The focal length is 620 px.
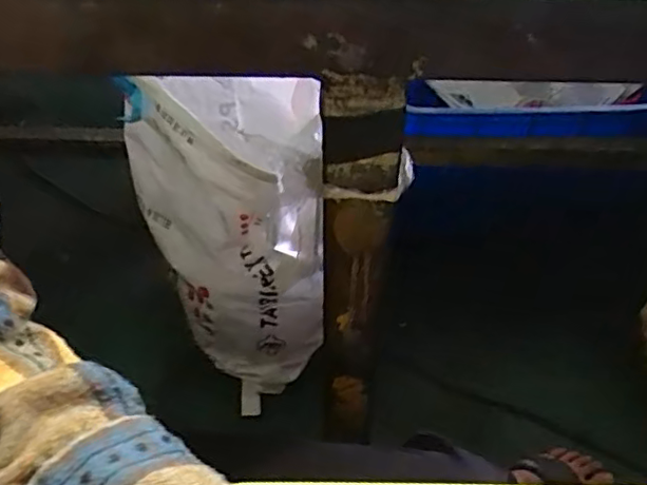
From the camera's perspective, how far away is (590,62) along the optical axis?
0.344m

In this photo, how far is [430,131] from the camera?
1.153 meters

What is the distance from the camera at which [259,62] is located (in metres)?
0.355

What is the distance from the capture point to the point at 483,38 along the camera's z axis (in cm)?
33.3

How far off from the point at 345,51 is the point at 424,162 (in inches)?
32.00

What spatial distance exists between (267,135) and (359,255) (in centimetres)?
69.7

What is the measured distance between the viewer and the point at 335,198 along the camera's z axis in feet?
1.390

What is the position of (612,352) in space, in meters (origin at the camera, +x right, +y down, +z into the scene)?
(0.545, 0.208, 1.168)

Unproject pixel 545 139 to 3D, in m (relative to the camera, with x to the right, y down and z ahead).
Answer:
(0.415, -0.192, 1.166)

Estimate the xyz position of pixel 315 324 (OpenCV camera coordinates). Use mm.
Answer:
(-14, 140, 1069)

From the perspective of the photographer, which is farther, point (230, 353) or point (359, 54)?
point (230, 353)

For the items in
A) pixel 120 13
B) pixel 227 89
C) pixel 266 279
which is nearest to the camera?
pixel 120 13

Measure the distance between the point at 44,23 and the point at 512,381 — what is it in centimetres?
109.9

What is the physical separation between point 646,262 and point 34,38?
1.102 meters

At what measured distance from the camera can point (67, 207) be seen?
1474 millimetres

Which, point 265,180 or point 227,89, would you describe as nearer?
point 265,180

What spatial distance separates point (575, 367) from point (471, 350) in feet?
0.650

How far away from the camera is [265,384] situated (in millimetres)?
1147

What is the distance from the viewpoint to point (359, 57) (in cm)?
35.1

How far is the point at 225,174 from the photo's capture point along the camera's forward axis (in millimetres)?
735

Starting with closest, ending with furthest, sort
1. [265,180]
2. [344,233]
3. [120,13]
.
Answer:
[120,13]
[344,233]
[265,180]

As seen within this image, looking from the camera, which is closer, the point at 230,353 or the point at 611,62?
the point at 611,62

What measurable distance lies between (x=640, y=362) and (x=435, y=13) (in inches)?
40.59
